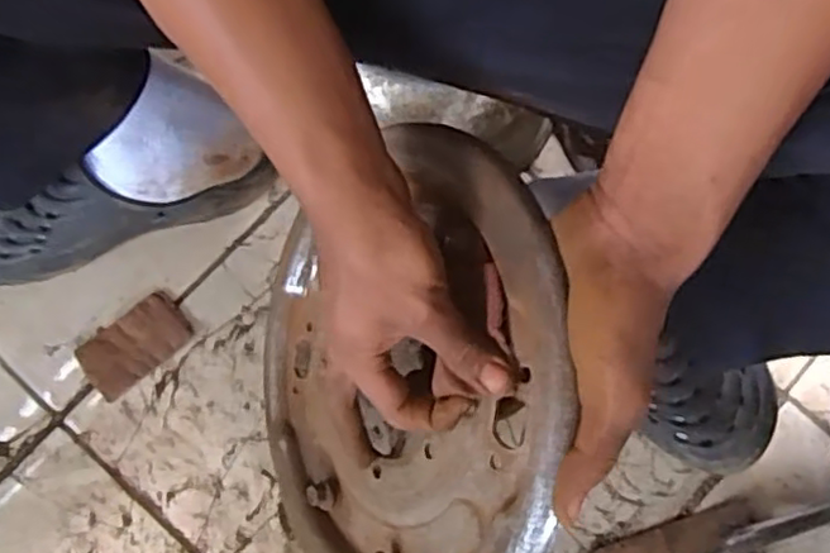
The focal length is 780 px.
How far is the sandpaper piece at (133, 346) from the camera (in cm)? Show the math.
Edge pixels: (87, 380), (181, 309)
True size ≈ 9.3 cm
Size in pixels = √((181 − 87)² + (380 − 309)²) = 118 px
Distance = focal length × true size ÷ size in pixels = 780 × 9.3 ÷ 118 = 61.5 cm
